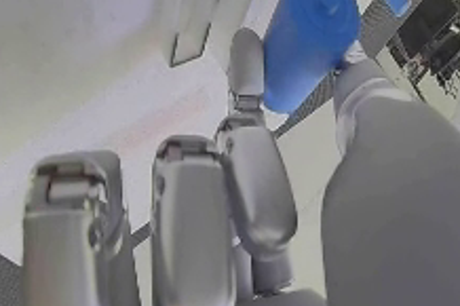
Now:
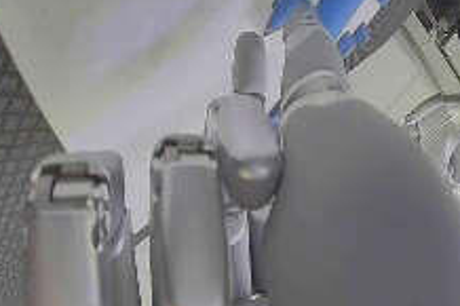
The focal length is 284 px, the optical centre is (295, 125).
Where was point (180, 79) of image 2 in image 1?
[79, 113]
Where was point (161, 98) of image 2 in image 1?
[59, 134]
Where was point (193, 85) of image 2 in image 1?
[99, 120]
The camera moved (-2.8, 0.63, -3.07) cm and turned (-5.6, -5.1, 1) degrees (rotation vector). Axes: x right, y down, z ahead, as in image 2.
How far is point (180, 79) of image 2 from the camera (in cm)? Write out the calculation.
In image 1: (79, 113)
Lens distortion: too large to triangulate
Depth by eye ~ 15.1 cm
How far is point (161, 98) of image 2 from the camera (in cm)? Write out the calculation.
In image 1: (59, 134)
Lens distortion: too large to triangulate
Depth by eye ~ 14.9 cm
